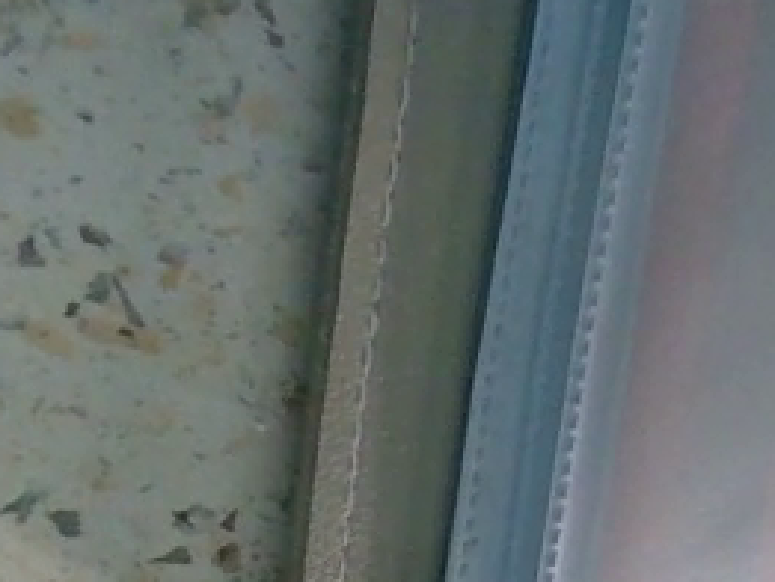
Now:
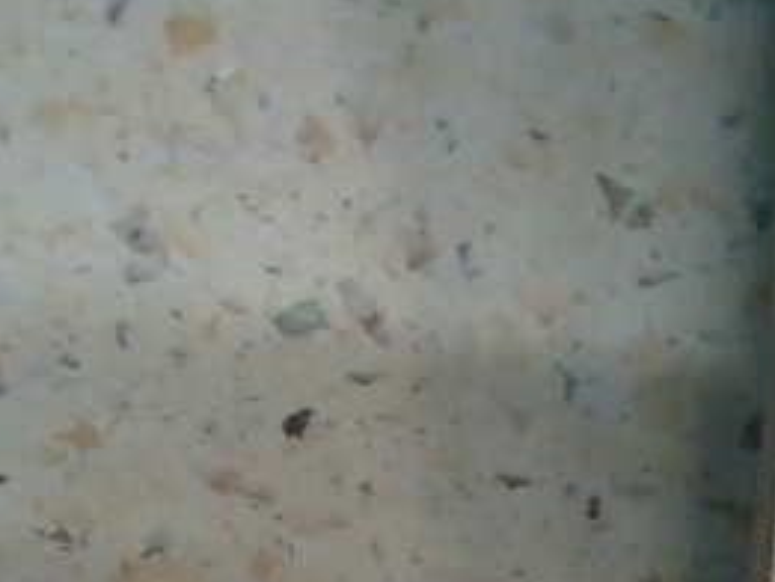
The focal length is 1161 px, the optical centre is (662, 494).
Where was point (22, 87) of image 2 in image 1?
out of view
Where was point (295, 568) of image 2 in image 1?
out of view
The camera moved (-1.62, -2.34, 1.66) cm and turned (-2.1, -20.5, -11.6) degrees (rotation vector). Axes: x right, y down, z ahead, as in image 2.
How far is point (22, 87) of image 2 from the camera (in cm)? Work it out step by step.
In image 1: out of view, so can't triangulate
Estimated depth: about 6.8 cm
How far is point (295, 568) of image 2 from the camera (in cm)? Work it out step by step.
In image 1: out of view, so can't triangulate
Estimated depth: about 8.1 cm
